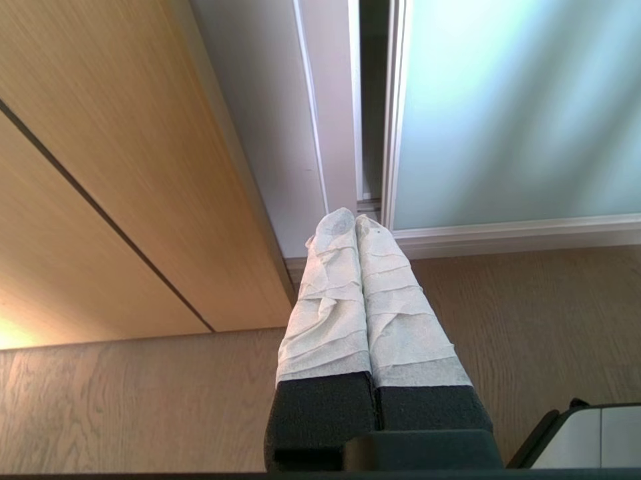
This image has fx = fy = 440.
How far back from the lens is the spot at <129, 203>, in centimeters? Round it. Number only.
42
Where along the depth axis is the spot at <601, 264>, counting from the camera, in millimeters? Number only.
807
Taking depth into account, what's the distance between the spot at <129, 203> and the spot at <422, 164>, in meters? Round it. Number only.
0.40
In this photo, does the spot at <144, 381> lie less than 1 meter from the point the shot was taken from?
Yes.
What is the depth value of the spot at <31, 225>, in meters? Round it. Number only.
0.44
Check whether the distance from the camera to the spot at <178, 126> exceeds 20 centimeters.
Yes.
